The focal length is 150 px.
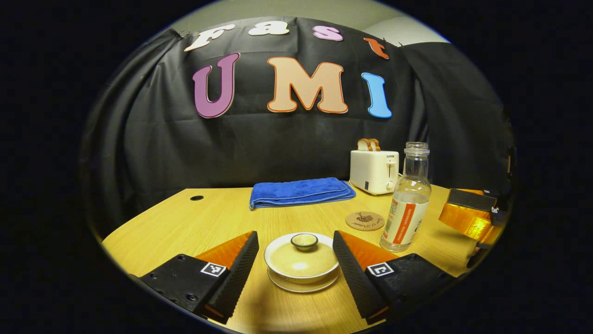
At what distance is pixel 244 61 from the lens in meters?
0.469

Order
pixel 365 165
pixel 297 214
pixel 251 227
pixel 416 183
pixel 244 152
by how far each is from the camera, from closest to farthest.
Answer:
pixel 416 183 < pixel 251 227 < pixel 297 214 < pixel 365 165 < pixel 244 152

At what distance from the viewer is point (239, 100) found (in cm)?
51.5

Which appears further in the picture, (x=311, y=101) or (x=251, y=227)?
(x=311, y=101)

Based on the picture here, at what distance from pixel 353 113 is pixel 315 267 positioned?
0.659 m

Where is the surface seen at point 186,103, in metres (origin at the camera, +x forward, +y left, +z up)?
(0.474, 0.492, 0.338)

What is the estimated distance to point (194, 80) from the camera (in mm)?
445

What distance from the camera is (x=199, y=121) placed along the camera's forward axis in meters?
0.515

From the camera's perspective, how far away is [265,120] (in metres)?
0.552

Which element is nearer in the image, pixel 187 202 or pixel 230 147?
pixel 187 202

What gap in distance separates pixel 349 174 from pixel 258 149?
16.28 inches

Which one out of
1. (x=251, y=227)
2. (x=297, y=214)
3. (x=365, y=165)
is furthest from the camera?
(x=365, y=165)

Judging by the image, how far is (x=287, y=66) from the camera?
1.605 feet

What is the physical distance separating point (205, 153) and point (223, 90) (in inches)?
12.00

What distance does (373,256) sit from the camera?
8.2 centimetres

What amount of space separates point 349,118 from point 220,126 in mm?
552

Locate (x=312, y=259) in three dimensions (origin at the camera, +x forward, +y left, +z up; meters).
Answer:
(0.112, -0.017, -0.094)

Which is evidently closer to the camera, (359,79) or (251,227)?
(251,227)

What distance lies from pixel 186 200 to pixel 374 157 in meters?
0.663

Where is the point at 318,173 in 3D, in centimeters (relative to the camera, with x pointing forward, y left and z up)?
(62.6, -10.1, -1.9)

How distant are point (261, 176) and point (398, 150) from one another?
2.285 ft

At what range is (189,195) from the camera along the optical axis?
470 mm

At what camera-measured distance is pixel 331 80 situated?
0.536 meters
